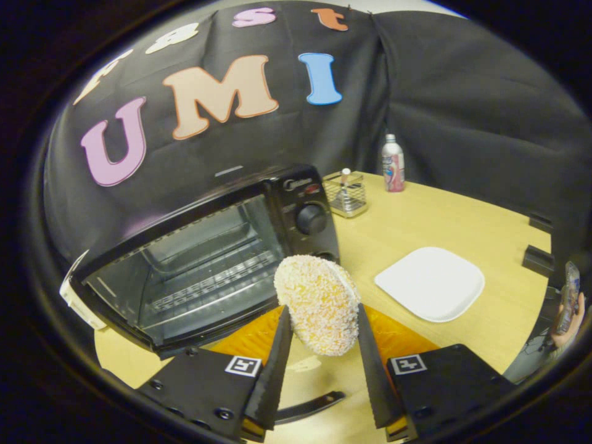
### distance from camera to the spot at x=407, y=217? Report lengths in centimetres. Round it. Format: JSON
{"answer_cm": 40}

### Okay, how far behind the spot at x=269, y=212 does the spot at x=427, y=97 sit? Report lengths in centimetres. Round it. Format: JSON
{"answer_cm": 35}

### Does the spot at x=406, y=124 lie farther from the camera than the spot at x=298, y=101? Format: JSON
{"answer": true}

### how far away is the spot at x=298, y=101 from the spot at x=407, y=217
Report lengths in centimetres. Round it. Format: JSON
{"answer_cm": 57}

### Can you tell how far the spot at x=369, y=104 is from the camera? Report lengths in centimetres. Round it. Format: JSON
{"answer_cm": 72}

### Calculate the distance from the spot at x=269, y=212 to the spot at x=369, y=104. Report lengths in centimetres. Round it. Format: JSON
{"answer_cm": 86}

